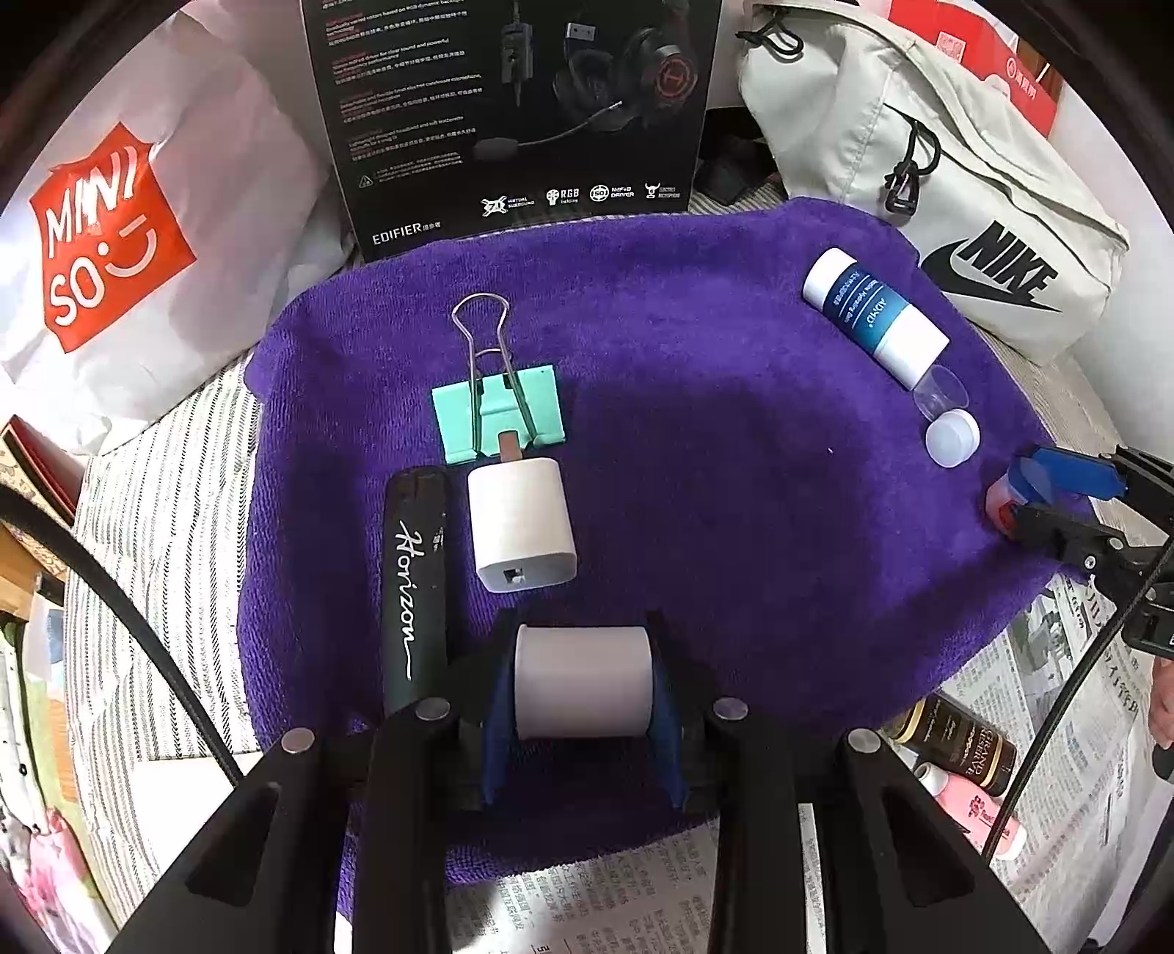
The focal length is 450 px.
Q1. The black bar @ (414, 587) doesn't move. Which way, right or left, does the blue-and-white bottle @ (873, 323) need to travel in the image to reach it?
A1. left

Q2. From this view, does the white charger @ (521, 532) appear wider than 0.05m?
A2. nope

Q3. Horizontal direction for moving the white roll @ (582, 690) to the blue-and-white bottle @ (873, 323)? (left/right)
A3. right

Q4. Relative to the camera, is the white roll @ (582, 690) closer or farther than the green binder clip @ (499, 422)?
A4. closer

